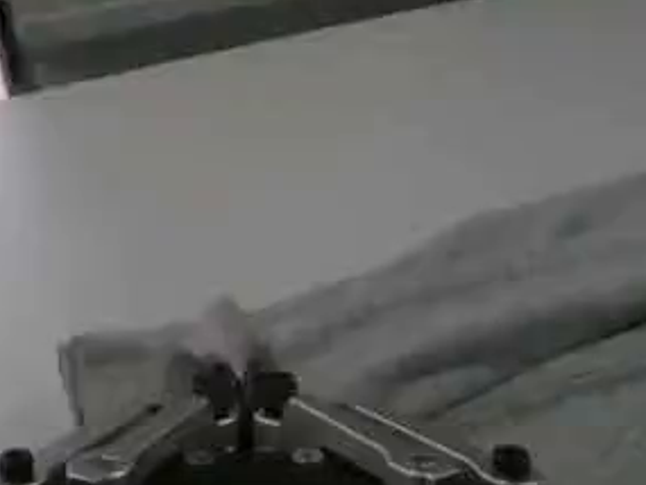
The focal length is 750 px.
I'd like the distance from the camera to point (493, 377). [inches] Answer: About 9.5 in.
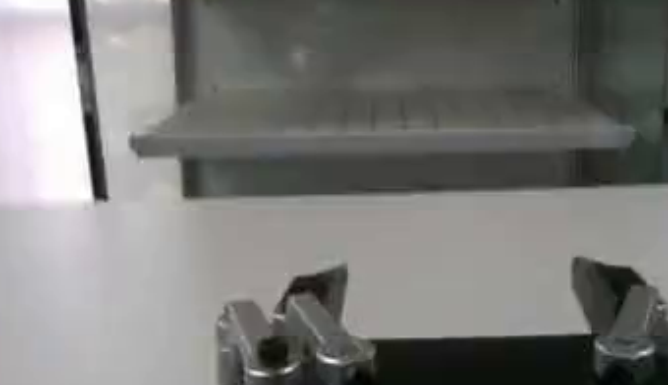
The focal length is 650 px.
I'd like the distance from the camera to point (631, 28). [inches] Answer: About 45.3 in.
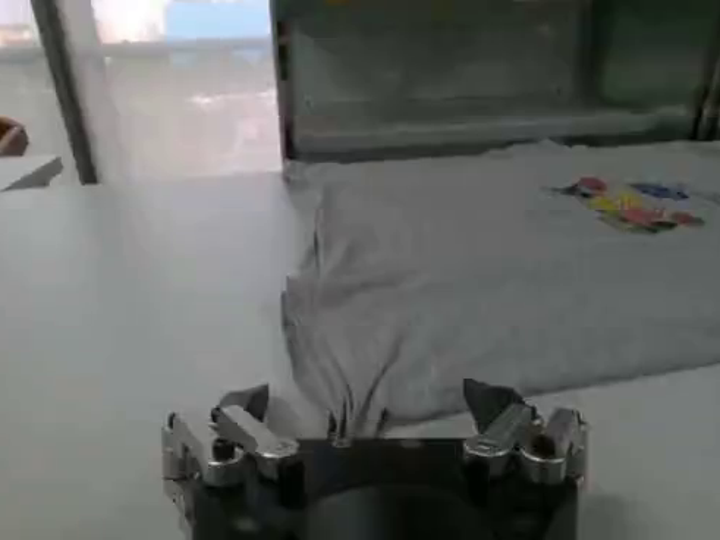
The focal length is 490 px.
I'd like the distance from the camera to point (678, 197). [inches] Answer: About 18.8 in.
